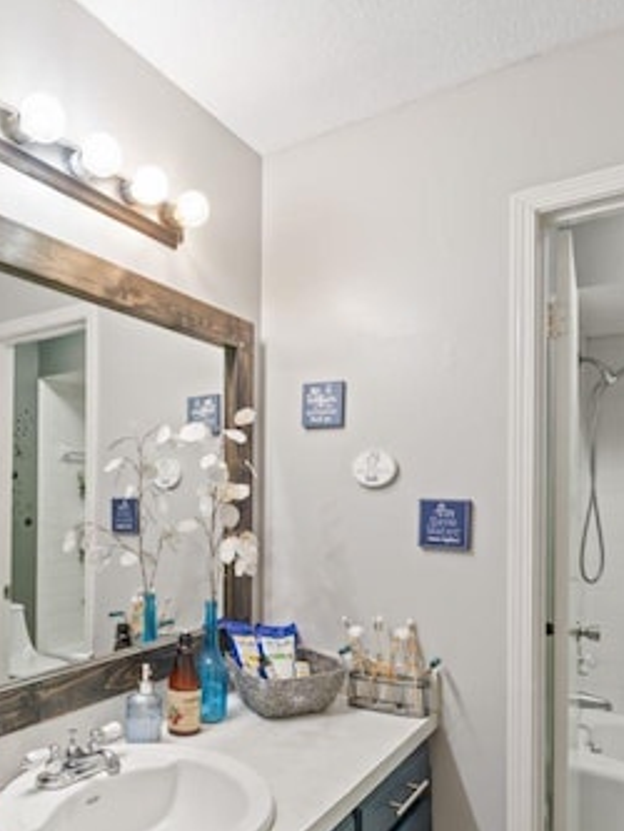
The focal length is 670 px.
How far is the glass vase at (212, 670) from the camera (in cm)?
161.3
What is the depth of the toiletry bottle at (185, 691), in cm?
152.6
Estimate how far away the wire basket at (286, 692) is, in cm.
160.8
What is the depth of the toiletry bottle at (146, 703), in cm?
144.5
